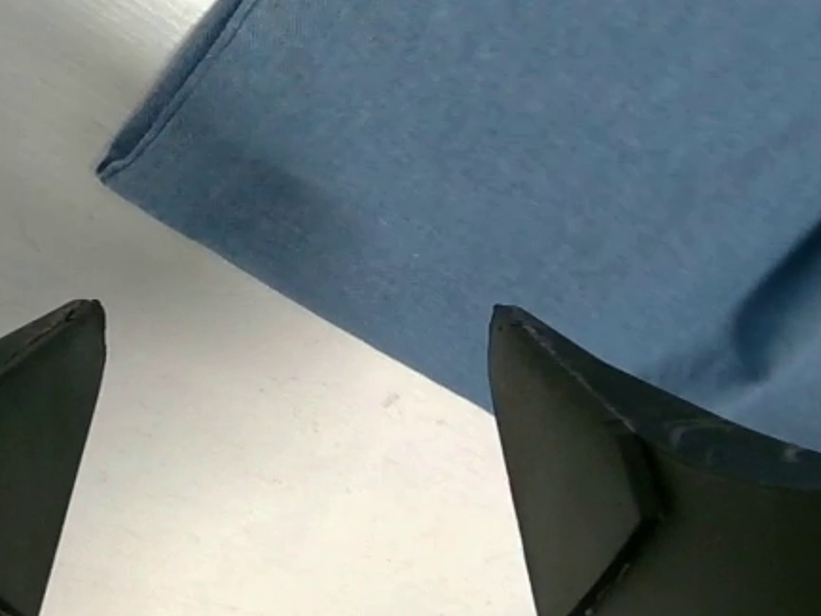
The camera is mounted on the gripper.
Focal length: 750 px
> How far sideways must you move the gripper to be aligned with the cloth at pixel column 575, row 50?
right by 7.9 cm
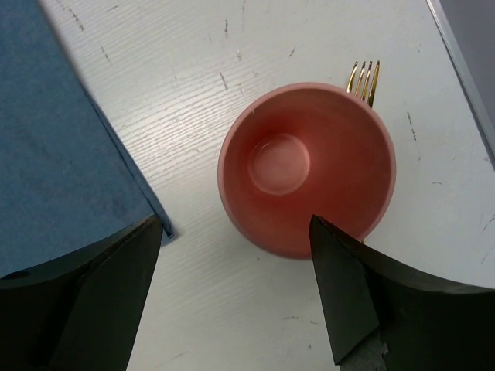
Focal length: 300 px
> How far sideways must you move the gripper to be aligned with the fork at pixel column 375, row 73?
right by 11.7 cm
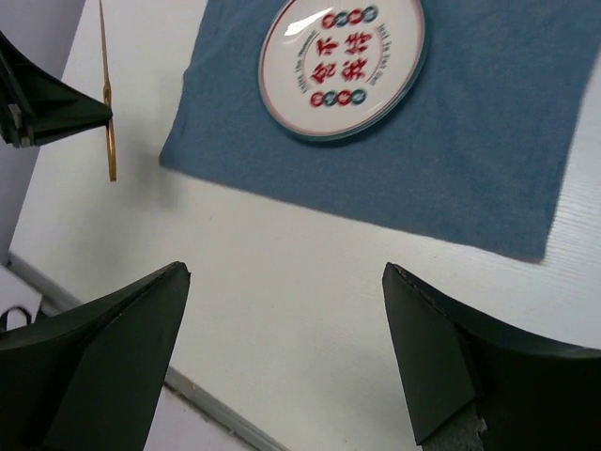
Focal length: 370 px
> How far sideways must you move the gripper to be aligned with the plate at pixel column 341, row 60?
right by 5.0 cm
